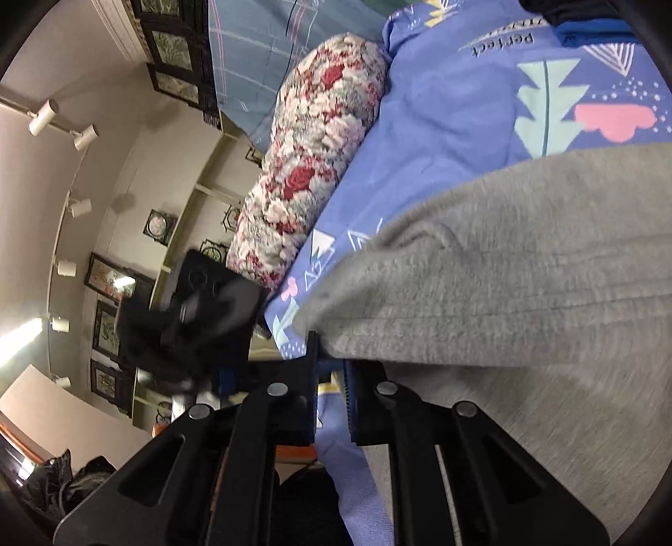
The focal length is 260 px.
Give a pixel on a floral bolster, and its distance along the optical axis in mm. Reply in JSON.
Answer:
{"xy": [311, 160], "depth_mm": 507}

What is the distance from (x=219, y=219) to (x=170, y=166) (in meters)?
0.752

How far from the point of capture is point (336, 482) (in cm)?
17.2

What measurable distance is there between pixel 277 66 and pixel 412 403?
1121 mm

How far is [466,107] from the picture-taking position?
0.242 metres

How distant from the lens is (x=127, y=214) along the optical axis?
1.869 metres

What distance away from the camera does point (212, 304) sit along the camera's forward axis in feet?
0.375

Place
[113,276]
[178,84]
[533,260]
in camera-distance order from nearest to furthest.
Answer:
[533,260]
[178,84]
[113,276]

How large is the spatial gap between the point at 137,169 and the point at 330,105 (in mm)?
2370

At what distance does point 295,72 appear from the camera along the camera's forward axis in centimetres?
57.7

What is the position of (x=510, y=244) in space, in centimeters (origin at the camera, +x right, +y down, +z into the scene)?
(9.3, -1.6, 11.2)

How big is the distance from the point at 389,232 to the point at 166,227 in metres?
2.466

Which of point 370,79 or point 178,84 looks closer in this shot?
point 370,79

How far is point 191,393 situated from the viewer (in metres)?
0.149

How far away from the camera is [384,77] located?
0.485 meters

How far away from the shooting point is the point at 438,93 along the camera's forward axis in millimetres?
293

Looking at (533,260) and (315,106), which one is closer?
(533,260)

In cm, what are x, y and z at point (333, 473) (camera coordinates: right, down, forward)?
(0.1, 17.8, 18.1)
